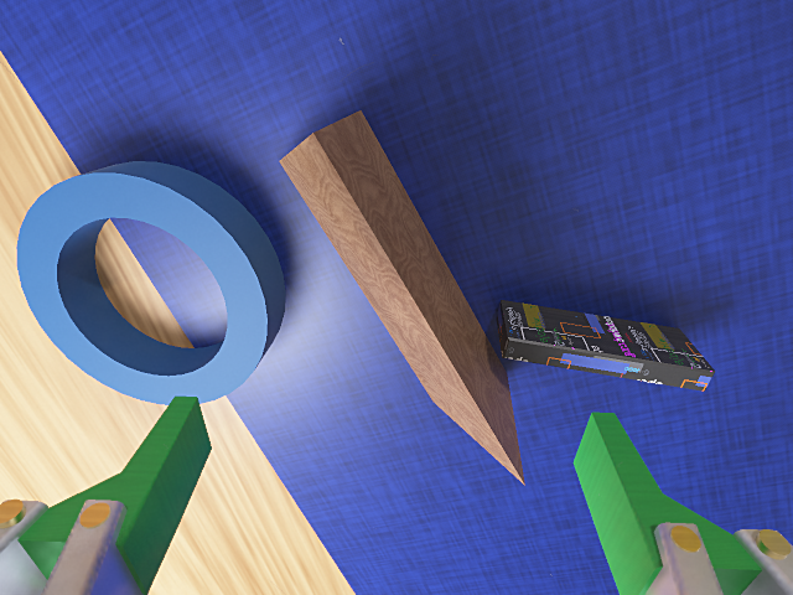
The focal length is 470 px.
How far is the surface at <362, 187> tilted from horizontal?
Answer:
90°
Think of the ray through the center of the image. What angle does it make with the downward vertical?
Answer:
27°
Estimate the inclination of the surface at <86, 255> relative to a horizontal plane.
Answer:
90°
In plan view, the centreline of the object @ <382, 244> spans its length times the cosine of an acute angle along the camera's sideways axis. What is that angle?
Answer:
60°
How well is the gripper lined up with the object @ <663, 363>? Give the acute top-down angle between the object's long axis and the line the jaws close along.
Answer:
5°
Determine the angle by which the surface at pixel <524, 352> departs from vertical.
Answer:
90°
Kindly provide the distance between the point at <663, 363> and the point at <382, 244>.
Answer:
12 cm
